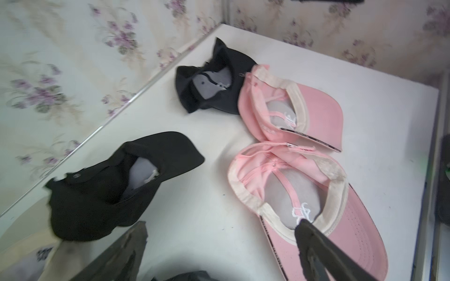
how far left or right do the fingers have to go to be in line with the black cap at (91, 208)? Maybe 17.6cm to the left.
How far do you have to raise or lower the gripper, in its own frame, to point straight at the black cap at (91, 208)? Shift 8.6cm down.
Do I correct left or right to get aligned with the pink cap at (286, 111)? I'm going with right.
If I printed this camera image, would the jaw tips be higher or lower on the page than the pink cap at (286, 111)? The jaw tips are lower in the camera image.
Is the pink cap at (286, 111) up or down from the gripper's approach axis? You'd move down.
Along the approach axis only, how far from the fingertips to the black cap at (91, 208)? That'd be 8.7cm.
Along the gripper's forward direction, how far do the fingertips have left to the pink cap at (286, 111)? Roughly 33.0cm ahead of the tips.
